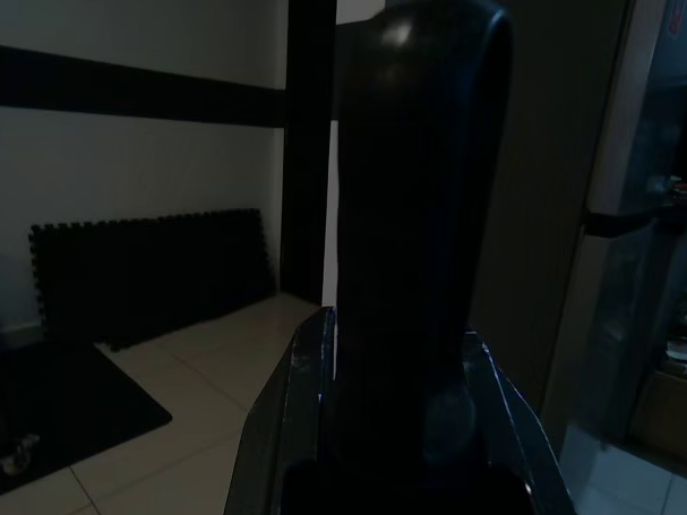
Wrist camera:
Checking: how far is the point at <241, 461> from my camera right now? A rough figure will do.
7cm.
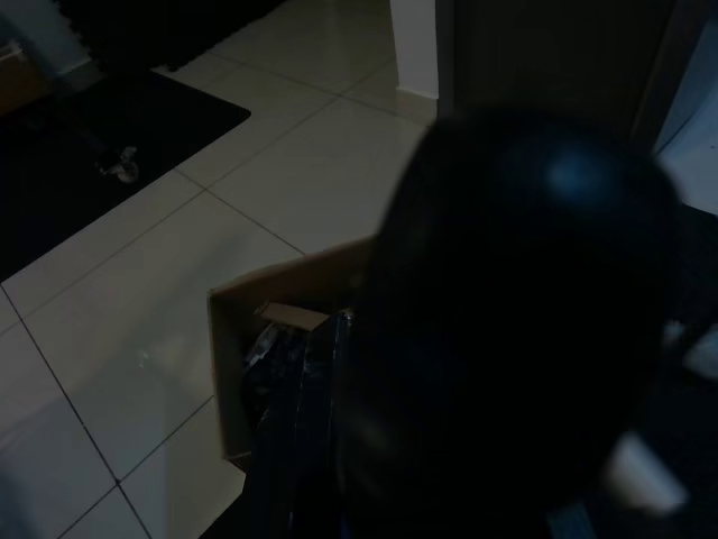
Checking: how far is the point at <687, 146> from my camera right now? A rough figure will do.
90cm.
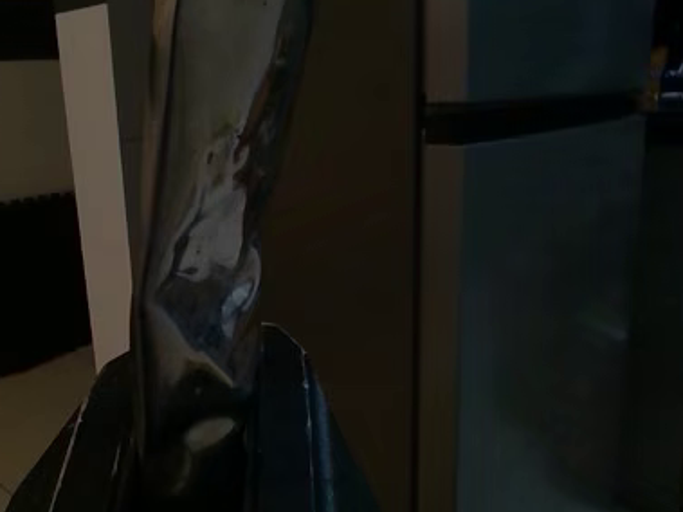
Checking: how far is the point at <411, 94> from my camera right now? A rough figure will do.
70cm.
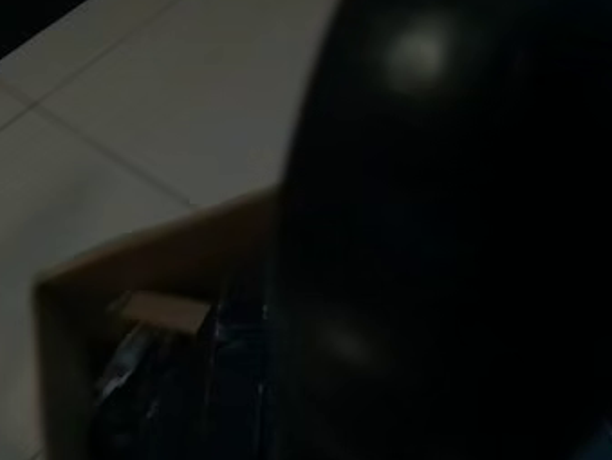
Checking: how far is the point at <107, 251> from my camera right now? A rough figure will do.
66cm.
